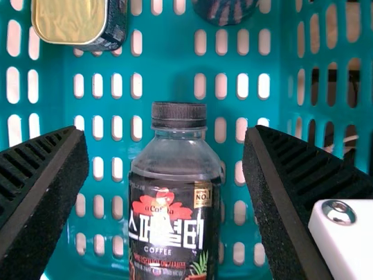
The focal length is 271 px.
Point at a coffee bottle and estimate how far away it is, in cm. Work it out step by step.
Pixel: (176, 221)
Edge pixels: (129, 191), (220, 191)
Size in the image = 220 - 129 = 91 px
Physical size ≈ 6.0 cm
Distance = focal length · physical size / size in the image = 271 · 6.0 / 91 = 17.9 cm
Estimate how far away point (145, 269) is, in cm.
17.4
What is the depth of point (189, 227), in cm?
16.9
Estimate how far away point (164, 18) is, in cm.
23.4
